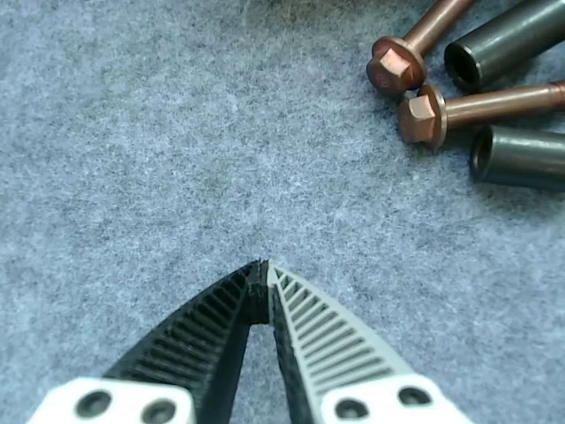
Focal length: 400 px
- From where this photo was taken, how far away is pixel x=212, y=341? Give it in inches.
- 3.6 inches
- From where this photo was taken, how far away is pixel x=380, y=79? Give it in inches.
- 5.0 inches
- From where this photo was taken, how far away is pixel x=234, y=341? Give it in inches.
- 3.9 inches
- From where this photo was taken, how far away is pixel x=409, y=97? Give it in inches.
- 5.2 inches
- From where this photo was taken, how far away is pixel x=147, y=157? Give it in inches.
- 5.5 inches
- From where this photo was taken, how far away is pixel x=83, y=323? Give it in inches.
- 5.4 inches
